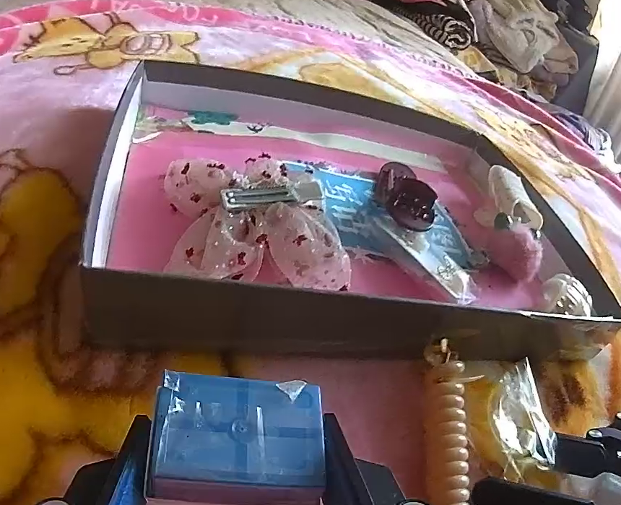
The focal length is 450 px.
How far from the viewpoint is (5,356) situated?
13.1 cm

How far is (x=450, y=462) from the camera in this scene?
15.0 centimetres

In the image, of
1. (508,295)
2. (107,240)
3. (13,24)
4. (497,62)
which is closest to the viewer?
(107,240)

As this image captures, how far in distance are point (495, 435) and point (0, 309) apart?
8.31 inches

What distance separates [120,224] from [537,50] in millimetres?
1865

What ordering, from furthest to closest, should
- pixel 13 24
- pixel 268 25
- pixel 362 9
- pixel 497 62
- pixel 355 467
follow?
1. pixel 497 62
2. pixel 362 9
3. pixel 268 25
4. pixel 13 24
5. pixel 355 467

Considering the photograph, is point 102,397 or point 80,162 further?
point 80,162

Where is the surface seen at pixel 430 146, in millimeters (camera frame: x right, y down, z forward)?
(110, -97, 385)

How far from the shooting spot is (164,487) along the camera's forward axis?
85 millimetres

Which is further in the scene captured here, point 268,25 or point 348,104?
point 268,25

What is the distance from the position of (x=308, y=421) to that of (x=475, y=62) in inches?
71.35

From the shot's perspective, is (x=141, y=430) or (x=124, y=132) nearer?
(x=141, y=430)

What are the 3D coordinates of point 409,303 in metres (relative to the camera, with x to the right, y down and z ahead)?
(0.037, 0.018, 0.164)

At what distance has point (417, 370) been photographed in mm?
195

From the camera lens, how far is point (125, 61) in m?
0.385

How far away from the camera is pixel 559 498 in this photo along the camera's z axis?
13.4 centimetres

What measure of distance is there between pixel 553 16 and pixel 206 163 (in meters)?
2.139

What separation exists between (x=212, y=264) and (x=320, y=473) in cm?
10.4

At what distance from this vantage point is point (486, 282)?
264 mm

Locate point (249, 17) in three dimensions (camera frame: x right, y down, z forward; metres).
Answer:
(-0.084, -0.396, 0.667)

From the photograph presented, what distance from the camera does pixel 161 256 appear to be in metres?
0.194

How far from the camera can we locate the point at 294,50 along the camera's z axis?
1.823 ft

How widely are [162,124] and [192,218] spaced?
0.379 feet
